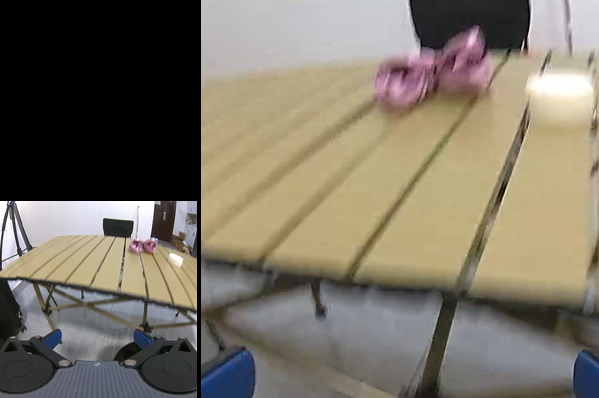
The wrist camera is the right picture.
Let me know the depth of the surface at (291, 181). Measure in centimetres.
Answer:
37.0 centimetres
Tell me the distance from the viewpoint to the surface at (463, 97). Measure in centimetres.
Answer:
51.2 centimetres
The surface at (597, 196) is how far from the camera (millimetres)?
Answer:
281 millimetres
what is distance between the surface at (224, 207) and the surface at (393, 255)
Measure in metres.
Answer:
0.156 metres
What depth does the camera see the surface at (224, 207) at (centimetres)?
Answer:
34.5 centimetres
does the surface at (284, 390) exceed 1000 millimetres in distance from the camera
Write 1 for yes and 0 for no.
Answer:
0
